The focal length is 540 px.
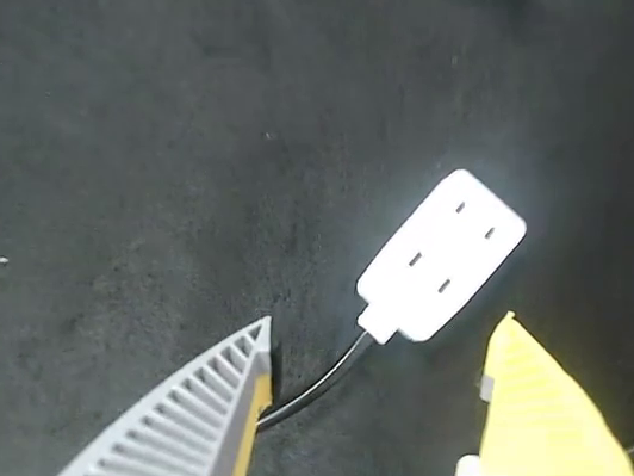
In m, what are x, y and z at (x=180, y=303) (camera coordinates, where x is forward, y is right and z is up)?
(0.188, -0.048, -0.023)

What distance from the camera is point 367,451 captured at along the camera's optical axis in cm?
18.4

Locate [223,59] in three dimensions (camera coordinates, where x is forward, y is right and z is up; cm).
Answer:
(19.0, -3.3, 6.2)

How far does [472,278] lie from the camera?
0.547 ft

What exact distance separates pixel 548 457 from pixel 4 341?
0.180 metres

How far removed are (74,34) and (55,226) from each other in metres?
0.068

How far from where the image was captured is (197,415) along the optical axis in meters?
0.095

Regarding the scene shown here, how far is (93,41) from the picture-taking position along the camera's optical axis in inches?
7.56

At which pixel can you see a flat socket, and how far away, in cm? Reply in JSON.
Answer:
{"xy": [442, 257], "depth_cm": 16.7}

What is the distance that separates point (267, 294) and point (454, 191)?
71 mm

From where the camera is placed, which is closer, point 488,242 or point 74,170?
point 488,242

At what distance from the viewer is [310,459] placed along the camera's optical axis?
0.185 metres

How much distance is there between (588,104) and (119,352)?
0.181m

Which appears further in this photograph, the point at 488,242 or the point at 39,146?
the point at 39,146

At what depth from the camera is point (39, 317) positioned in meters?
0.189

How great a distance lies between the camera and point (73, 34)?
0.192 metres

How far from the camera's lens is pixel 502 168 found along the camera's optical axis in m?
0.187
